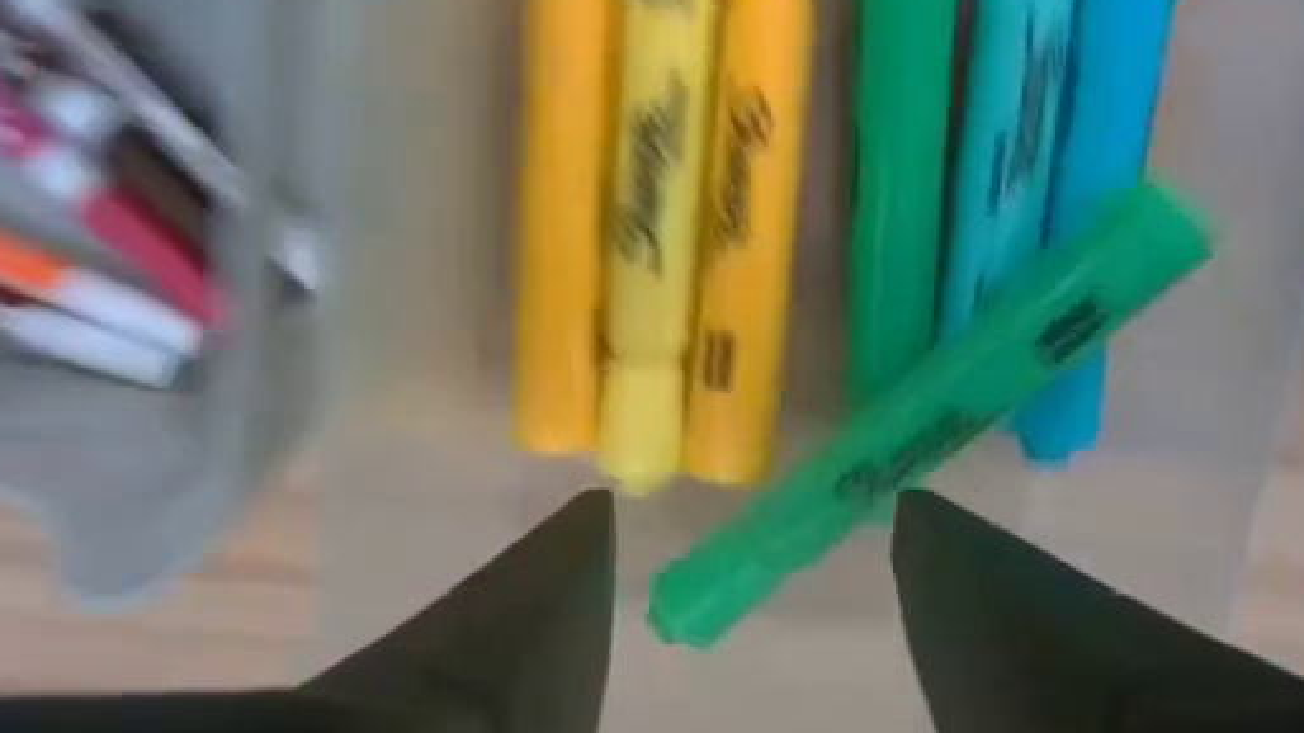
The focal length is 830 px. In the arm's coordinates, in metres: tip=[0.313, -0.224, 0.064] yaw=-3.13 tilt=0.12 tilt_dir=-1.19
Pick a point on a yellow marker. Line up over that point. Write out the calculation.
Yellow marker: at (736, 366)
Going straight down, the gripper lands at: (750, 418)
Gap right in the picture ≈ -0.003 m
Gap up in the picture ≈ 0.010 m
Picture right, in the arm's axes = (cos(yaw), sin(yaw)) = (cos(-3.13), sin(-3.13)) = (-1.000, -0.012)
Picture up, in the arm's axes = (-sin(yaw), cos(yaw)) = (0.012, -1.000)
Move = gap right * picture right + gap up * picture up = -0.003 * (-1.000, -0.012) + 0.010 * (0.012, -1.000) = (0.003, -0.010) m
Goal = tip + move = (0.313, -0.224) + (0.003, -0.010) = (0.316, -0.234) m
Length of the move = sqrt(0.003^2 + (-0.010)^2) = 0.010 m
Already lined up (within 0.02 m)? 0.010 < 0.02, so yes
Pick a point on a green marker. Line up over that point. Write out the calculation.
Green marker: at (1104, 275)
Going straight down, the gripper lands at: (750, 418)
Gap right in the picture ≈ 0.059 m
Gap up in the picture ≈ 0.029 m
Picture right, in the arm's axes = (cos(yaw), sin(yaw)) = (cos(-3.13), sin(-3.13)) = (-1.000, -0.012)
Picture up, in the arm's axes = (-sin(yaw), cos(yaw)) = (0.012, -1.000)
Move = gap right * picture right + gap up * picture up = 0.059 * (-1.000, -0.012) + 0.029 * (0.012, -1.000) = (-0.059, -0.030) m
Goal = tip + move = (0.313, -0.224) + (-0.059, -0.030) = (0.254, -0.254) m
Length of the move = sqrt((-0.059)^2 + (-0.030)^2) = 0.066 m
Already lined up (within 0.02 m)? 0.066 >= 0.02, so no
